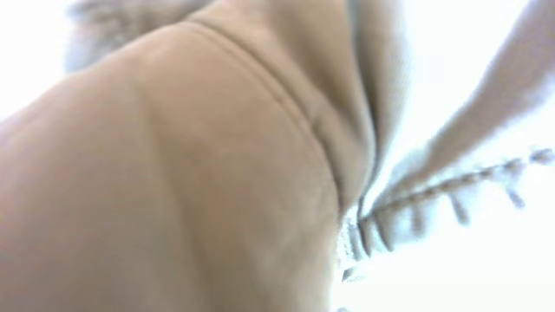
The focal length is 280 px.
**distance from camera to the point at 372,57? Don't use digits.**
nine centimetres

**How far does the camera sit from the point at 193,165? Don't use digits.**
seven centimetres

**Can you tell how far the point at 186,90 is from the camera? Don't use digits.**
seven centimetres

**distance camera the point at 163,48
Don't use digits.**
eight centimetres

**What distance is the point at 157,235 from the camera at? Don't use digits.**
six centimetres

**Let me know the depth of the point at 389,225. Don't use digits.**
eleven centimetres

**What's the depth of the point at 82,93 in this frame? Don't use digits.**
seven centimetres

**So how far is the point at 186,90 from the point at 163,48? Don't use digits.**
two centimetres

